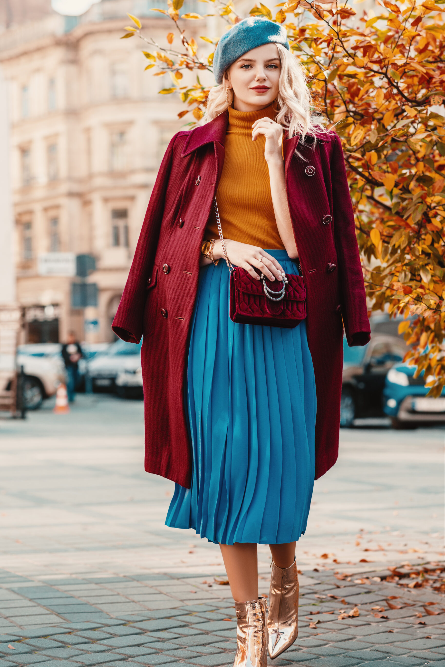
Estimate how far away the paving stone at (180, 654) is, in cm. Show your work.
Edge pixels: (160, 655), (201, 655)
Real span: about 14.8 cm
Apparent span = 201 - 160 = 41 px
Focal length: about 1490 px
Distance = focal length * real span / apparent span = 1490 * 14.8 / 41 = 537.9 cm
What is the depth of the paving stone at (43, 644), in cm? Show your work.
Edge pixels: (23, 642), (62, 645)
Real span: about 14.9 cm
Apparent span = sqrt((62 - 23)^2 + (645 - 642)^2) = 39 px
Distance = focal length * real span / apparent span = 1490 * 14.9 / 39 = 569.3 cm
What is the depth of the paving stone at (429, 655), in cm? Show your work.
Edge pixels: (411, 652), (444, 658)
Real span: about 12.1 cm
Apparent span = sqrt((444 - 411)^2 + (658 - 652)^2) = 34 px
Distance = focal length * real span / apparent span = 1490 * 12.1 / 34 = 530.3 cm
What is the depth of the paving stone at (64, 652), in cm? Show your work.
Edge pixels: (40, 653), (83, 651)
Real span: about 15.5 cm
Apparent span = sqrt((83 - 40)^2 + (653 - 651)^2) = 43 px
Distance = focal length * real span / apparent span = 1490 * 15.5 / 43 = 537.1 cm
